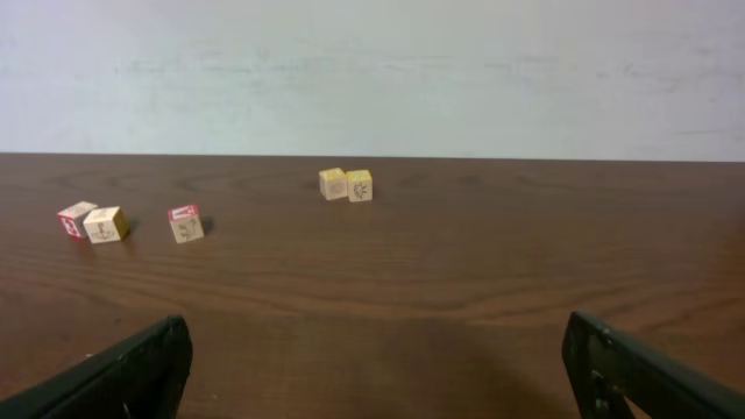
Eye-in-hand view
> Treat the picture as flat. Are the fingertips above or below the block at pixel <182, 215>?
The fingertips appear below the block at pixel <182, 215> in the picture.
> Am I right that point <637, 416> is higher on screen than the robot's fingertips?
No.
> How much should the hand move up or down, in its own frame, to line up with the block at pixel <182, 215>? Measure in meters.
You'd move 0.107 meters down.
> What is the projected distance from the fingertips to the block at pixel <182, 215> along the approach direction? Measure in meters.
Close to 0.296 meters.
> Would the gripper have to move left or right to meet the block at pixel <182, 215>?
Pretty sure it's left.
